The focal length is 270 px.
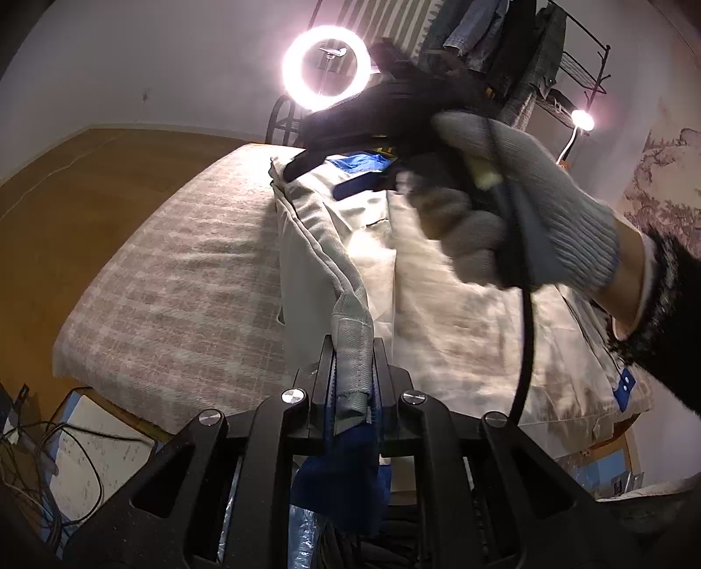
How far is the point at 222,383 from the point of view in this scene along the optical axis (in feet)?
0.57

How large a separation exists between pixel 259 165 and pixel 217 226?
0.761 feet

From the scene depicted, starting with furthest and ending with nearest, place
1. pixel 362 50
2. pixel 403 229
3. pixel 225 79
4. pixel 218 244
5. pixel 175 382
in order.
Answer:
pixel 225 79 > pixel 362 50 > pixel 403 229 > pixel 218 244 > pixel 175 382

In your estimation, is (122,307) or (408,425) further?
(122,307)

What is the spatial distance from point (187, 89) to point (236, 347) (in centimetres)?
181.1

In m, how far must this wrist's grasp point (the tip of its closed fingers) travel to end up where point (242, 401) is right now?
0.10

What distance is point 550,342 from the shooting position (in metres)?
0.29

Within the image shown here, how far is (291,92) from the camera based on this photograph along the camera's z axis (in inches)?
22.49

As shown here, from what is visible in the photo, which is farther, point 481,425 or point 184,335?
point 184,335

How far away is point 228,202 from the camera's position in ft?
1.19

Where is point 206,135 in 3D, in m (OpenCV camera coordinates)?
(-0.931, -0.905, 1.354)

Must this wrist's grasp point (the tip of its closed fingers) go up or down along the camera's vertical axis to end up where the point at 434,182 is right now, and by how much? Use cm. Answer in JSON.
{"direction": "up", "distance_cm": 8.9}

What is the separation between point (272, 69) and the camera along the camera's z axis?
43.37 inches

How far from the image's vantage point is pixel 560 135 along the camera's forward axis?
99.8cm

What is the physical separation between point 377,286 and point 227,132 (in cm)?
163.2

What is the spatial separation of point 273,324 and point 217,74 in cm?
167.3

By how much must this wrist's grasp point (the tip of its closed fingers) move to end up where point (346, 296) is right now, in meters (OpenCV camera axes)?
(-0.002, -0.025, 0.001)

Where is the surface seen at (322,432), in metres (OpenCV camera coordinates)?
(-0.008, 0.045, 0.068)

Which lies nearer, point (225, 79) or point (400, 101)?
point (400, 101)

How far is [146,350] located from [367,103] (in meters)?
0.26

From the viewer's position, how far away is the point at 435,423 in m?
0.07

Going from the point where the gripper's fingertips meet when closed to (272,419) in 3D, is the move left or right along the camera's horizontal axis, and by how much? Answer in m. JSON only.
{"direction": "left", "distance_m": 0.022}

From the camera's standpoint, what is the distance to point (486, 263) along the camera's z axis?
0.433 ft

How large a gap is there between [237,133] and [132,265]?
150.3 cm

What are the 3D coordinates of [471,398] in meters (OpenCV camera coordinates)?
(0.106, 0.108, 0.203)

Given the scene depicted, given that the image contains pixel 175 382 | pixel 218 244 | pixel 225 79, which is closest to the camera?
pixel 175 382

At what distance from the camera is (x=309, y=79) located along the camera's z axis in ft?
1.91
